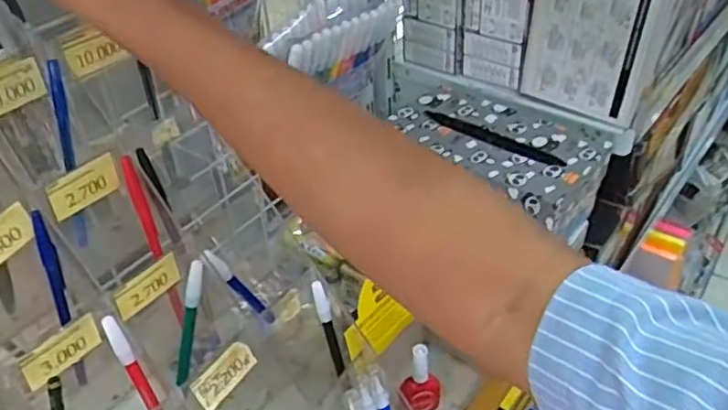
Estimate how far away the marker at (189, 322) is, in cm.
49.8
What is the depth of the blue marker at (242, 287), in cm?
52.7
